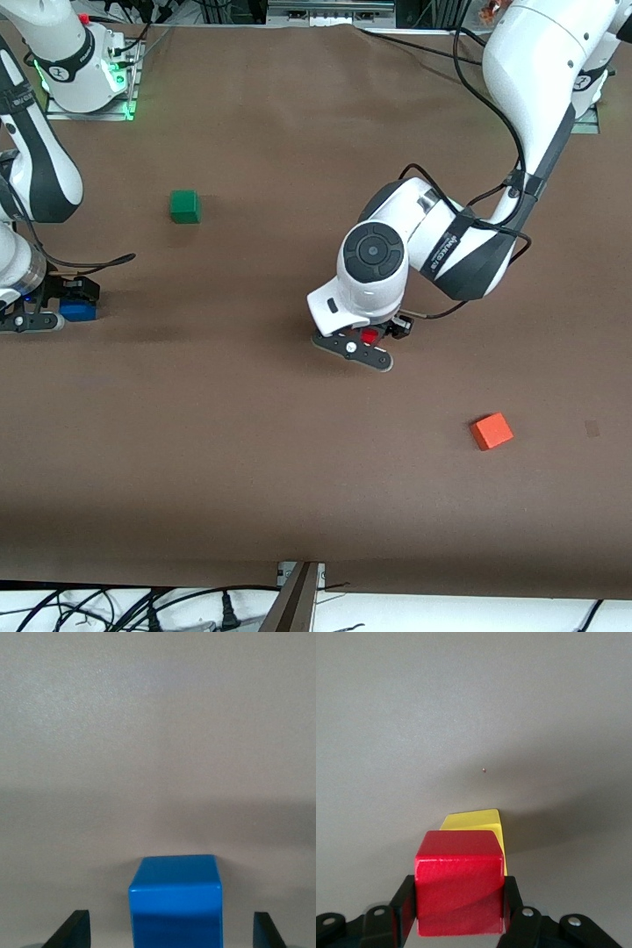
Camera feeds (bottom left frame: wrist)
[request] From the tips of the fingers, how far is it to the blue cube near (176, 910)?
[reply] 0.8 cm
